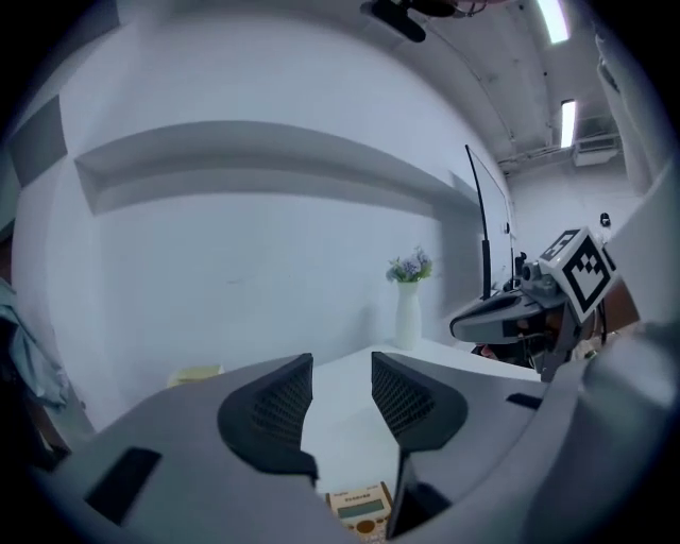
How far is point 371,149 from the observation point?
1.722 ft

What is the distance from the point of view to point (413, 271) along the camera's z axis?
1.573 ft

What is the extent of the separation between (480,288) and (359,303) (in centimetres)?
168.0

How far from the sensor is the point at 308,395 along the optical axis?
0.09m

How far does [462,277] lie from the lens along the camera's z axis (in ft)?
3.90

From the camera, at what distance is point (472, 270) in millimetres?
1318

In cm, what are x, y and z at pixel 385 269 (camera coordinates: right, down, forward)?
(20.8, -1.2, 74.4)

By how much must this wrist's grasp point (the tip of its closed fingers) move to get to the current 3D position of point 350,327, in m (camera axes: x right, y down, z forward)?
(0.029, 0.181, 0.538)

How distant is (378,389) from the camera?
87 millimetres

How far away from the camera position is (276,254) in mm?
520

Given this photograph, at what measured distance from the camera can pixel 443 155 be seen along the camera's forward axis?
816mm

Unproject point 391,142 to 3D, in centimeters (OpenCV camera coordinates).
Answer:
(21.9, -56.3, 57.1)

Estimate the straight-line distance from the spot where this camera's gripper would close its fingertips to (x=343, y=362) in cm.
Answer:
44.6

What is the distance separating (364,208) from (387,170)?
23.0 centimetres

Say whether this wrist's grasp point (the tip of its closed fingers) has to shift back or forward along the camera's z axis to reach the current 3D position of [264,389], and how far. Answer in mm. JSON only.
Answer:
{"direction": "back", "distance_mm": 55}

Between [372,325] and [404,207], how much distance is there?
2.148ft

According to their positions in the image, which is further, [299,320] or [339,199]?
[339,199]

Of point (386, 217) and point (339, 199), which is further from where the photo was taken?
point (386, 217)

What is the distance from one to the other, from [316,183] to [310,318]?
1.722ft

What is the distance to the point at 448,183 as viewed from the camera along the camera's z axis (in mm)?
805

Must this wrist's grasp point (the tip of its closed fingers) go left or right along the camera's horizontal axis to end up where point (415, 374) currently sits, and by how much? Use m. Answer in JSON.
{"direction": "right", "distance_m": 0.028}

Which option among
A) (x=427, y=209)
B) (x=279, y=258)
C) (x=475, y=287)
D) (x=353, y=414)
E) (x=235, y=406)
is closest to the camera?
(x=235, y=406)

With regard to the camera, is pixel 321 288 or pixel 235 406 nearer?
pixel 235 406

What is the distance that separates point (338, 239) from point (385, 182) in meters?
0.44

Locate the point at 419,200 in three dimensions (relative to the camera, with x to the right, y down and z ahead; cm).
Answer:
(49.0, -45.2, 90.3)

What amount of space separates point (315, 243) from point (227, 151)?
0.47 m

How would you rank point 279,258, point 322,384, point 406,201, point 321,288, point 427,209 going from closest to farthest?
point 322,384 < point 279,258 < point 321,288 < point 406,201 < point 427,209
